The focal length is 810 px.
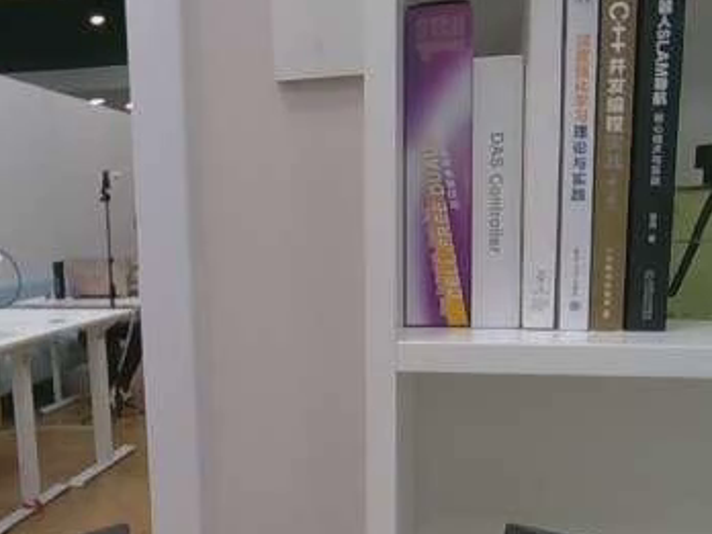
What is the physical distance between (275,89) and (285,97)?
0.012 metres

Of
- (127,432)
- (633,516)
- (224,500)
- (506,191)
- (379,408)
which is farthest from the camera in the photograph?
(127,432)

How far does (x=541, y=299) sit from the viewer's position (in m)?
0.523

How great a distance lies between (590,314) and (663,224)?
0.068 m

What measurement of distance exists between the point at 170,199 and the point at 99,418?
298.7 centimetres

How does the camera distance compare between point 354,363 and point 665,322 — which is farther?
point 354,363

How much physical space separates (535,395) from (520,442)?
0.146 feet

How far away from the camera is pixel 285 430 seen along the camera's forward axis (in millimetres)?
755

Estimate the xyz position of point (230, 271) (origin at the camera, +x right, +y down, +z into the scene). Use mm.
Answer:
(-119, 4, 752)

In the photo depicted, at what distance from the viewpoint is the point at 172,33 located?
735mm

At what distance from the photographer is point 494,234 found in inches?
20.79

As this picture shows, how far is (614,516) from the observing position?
0.710 meters

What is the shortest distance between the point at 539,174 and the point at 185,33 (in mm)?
383

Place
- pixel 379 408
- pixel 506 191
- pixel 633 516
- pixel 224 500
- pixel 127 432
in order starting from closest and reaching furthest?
1. pixel 379 408
2. pixel 506 191
3. pixel 633 516
4. pixel 224 500
5. pixel 127 432

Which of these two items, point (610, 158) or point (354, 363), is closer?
point (610, 158)

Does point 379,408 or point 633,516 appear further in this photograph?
point 633,516

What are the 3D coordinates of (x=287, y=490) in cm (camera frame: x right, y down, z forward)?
(-6.7, 21.6, 75.9)

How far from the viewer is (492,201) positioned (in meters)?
0.527

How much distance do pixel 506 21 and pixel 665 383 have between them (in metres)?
0.329

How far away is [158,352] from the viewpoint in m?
0.756

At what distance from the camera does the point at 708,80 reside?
680 millimetres

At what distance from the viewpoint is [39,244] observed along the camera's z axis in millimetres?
5498

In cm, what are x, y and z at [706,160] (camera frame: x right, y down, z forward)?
(23.3, -6.9, 57.3)
